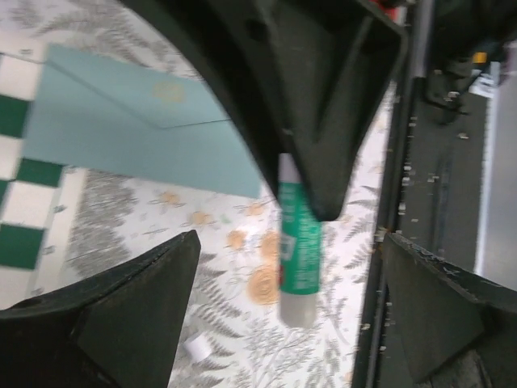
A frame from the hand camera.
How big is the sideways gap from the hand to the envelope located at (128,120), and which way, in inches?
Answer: left: 6.2 inches
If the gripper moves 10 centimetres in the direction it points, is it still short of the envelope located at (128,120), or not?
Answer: yep
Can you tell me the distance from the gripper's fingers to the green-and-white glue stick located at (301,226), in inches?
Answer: 0.4 inches
